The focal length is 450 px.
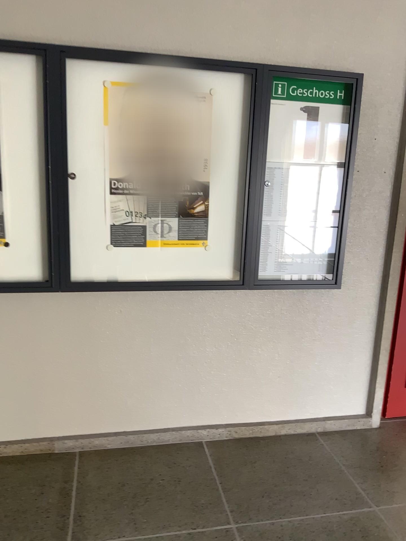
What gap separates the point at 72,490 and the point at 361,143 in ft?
7.42

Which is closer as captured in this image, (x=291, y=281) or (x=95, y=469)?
(x=95, y=469)

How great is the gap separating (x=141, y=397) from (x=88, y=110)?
59.1 inches

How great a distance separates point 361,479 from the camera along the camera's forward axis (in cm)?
226

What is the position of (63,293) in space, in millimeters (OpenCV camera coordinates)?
(-705, 125, 2270)

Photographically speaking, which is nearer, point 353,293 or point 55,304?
point 55,304

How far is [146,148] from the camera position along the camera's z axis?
7.20 ft

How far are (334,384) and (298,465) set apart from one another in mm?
557

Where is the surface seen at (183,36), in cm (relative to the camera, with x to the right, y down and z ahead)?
(-9, -110, 213)

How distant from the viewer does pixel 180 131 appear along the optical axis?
2215 mm

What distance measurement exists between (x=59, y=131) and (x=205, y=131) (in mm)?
692

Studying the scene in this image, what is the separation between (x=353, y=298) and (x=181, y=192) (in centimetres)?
117

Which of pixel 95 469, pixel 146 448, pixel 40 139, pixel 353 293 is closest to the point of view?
pixel 40 139

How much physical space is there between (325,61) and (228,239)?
102cm

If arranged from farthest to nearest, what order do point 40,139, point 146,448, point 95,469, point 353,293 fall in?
point 353,293, point 146,448, point 95,469, point 40,139

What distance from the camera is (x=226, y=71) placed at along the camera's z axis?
2184mm

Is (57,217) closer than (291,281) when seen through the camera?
Yes

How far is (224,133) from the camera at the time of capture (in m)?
2.26

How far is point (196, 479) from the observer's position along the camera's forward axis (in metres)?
2.21

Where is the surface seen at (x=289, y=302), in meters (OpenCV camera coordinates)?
(0.48, 0.19, 2.54)

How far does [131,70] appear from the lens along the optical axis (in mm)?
2107

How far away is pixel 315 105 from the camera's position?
2.33 meters

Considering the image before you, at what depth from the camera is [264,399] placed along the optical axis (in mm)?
2631
